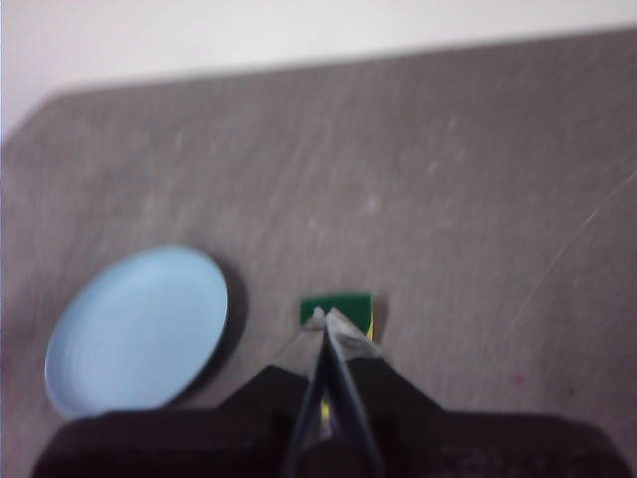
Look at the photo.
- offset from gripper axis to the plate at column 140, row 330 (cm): left: 20, then down: 19
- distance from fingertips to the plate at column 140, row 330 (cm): 41
